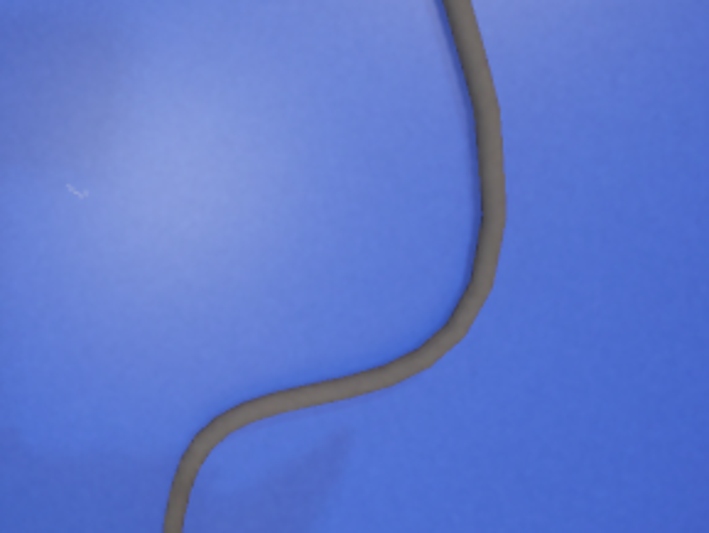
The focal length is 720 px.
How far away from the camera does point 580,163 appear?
0.19 m

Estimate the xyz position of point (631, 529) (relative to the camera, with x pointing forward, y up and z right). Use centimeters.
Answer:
(25.1, -9.8, 11.0)

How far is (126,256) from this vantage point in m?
0.18

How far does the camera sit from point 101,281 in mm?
183

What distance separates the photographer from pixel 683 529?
0.26 meters

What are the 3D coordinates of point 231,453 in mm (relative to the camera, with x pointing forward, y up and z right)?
(212, -57, -37)

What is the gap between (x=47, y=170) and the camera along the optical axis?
0.553 feet

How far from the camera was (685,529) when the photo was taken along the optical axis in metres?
0.26

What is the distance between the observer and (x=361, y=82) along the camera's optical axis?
171 millimetres

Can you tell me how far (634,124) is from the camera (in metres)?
0.18

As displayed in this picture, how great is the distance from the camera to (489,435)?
22.1 cm
